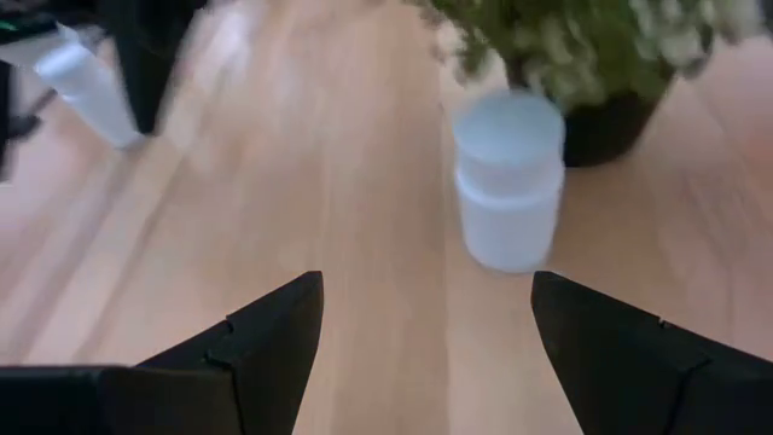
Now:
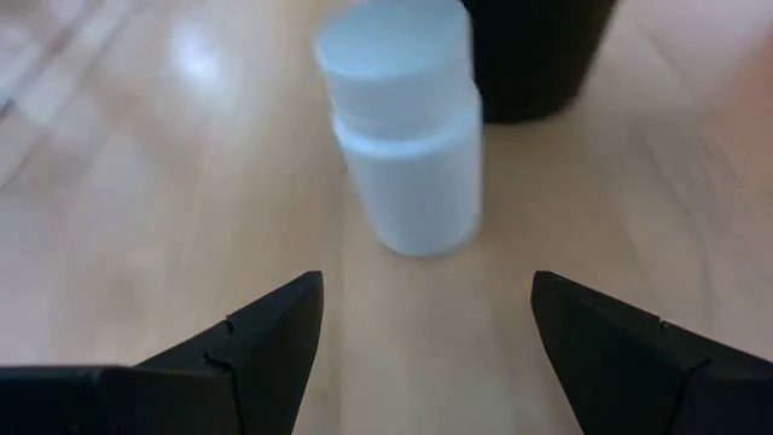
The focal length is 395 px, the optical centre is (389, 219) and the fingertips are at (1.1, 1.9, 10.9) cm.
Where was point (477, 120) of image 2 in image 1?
[559, 186]
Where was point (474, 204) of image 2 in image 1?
[547, 240]
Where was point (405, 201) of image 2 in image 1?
[499, 234]
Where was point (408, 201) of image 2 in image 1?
[501, 234]
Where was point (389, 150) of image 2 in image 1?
[494, 202]
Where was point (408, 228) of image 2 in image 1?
[497, 252]
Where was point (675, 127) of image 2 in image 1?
[716, 176]
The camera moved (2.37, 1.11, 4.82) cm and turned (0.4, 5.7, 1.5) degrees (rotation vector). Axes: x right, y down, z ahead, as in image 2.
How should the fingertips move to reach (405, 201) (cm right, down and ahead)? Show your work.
Same point in image 1: (499, 234)
Lens distortion: small
With the camera's turn undone = (499, 234) rotated by (-0.4, -5.7, -1.5) degrees = (458, 234)
Parallax in x = 458 − 405 = 53 px
Pixels from centre = 458 − 389 = 69 px
Depth = (focal length × move right − pixels from centre × move ahead) ÷ parallax = (395 × 2.37 − 69 × 4.82) ÷ 53 = (936.15 − 332.58) ÷ 53 = 603.57 ÷ 53 = 11.4 cm
Right of the camera = (x − centre x) × depth ÷ focal length = (405 − 389) × 11.4 ÷ 395 = 0.5 cm
Down from the camera = (y − centre y) × depth ÷ focal length = (201 − 219) × 11.4 ÷ 395 = -0.5 cm
Offset = (right, down, depth) − fingertips = (0.5, -0.5, 11.4) − (1.1, 1.9, 10.9) = (-0.6, -2.4, 0.5) cm
Between the fingers? no
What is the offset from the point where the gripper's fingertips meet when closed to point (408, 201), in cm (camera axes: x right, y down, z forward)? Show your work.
Same point in image 1: (501, 234)
Lens distortion: small
With the camera's turn undone = (501, 234) rotated by (-0.4, -5.7, -1.5) degrees = (460, 234)
Parallax in x = 460 − 408 = 52 px
Pixels from centre = 460 − 389 = 71 px
Depth = (focal length × move right − pixels from centre × move ahead) ÷ parallax = (395 × 2.37 − 71 × 4.82) ÷ 52 = (936.15 − 342.22) ÷ 52 = 593.93 ÷ 52 = 11.4 cm
Right of the camera = (x − centre x) × depth ÷ focal length = (408 − 389) × 11.4 ÷ 395 = 0.5 cm
Down from the camera = (y − centre y) × depth ÷ focal length = (201 − 219) × 11.4 ÷ 395 = -0.5 cm
Offset = (right, down, depth) − fingertips = (0.5, -0.5, 11.4) − (1.1, 1.9, 10.9) = (-0.6, -2.4, 0.5) cm
Between the fingers? no
